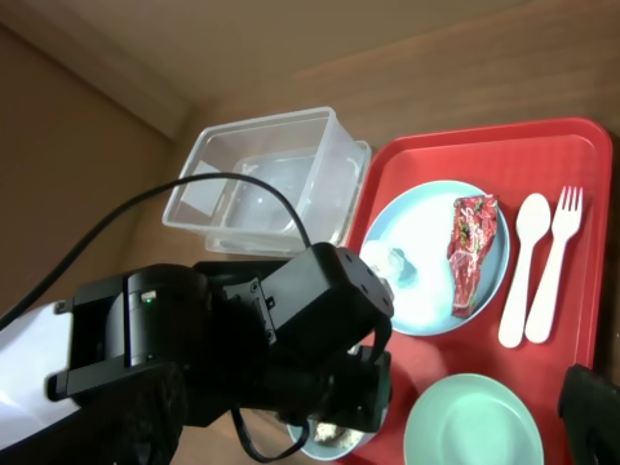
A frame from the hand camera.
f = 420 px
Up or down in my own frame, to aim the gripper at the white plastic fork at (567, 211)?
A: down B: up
A: down
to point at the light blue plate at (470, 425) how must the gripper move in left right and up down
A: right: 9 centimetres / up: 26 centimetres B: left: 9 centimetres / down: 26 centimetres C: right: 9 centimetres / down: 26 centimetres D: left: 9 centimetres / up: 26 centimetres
C: right: 9 centimetres / down: 26 centimetres
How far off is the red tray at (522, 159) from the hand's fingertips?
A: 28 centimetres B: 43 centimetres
B: 43 centimetres
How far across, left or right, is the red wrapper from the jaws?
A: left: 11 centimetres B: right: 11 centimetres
B: right: 11 centimetres
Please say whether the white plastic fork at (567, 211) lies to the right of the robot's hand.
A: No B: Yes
B: Yes
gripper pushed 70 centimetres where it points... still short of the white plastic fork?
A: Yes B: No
B: No
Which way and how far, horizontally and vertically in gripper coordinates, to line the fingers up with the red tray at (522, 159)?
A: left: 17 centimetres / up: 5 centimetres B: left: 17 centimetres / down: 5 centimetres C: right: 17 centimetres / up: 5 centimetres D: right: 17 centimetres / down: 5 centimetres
D: right: 17 centimetres / down: 5 centimetres
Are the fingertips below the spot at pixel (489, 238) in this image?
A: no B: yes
B: yes
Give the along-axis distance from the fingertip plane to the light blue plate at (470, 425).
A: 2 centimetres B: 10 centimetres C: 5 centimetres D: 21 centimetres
D: 21 centimetres
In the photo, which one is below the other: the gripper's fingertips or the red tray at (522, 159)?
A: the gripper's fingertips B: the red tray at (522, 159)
A: the gripper's fingertips
